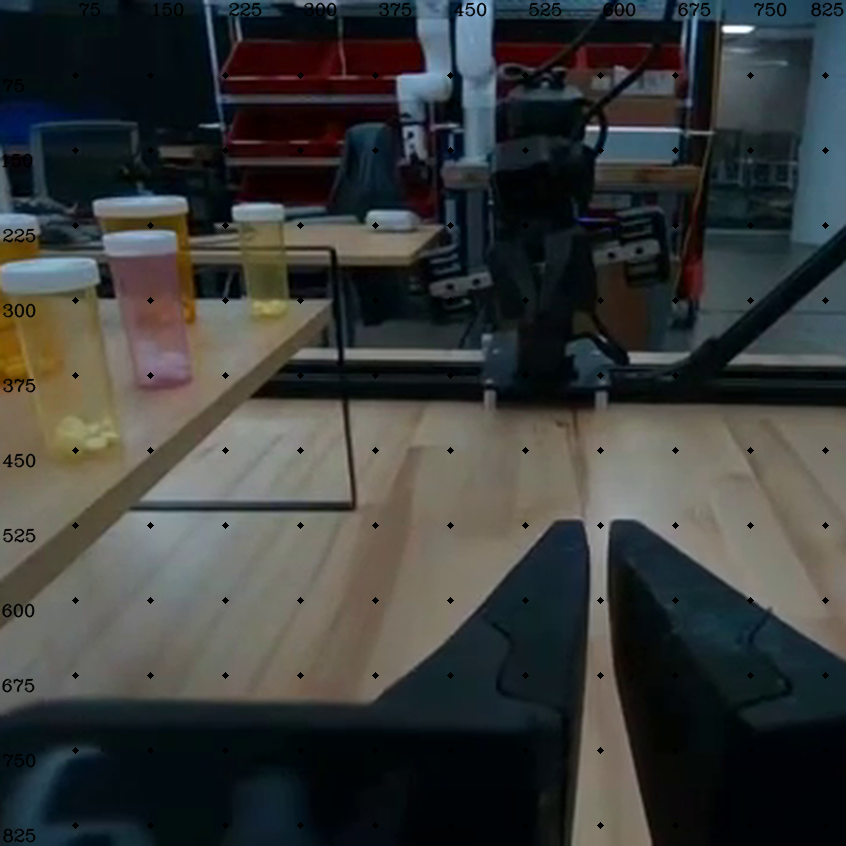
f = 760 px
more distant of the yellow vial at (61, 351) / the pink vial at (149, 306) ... the pink vial
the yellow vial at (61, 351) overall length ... 2.5 in
